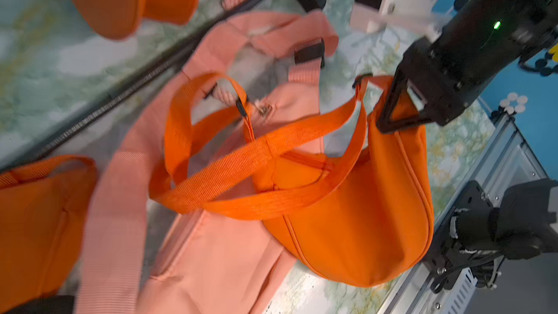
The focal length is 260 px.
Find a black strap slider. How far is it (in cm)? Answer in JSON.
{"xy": [314, 51], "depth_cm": 33.9}
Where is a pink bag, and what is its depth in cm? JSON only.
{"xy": [222, 266], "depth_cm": 28.1}
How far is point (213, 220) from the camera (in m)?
0.264
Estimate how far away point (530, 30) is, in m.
0.181
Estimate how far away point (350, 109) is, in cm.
30.7
